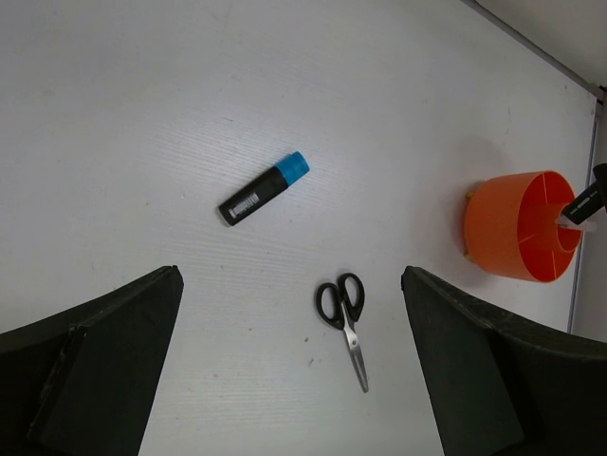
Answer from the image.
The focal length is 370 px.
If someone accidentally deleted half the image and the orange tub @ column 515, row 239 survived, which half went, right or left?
Left.

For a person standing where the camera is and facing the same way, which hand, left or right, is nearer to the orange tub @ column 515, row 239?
Right.

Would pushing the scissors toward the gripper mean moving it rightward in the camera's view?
No.

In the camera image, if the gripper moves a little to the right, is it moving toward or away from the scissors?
Toward.

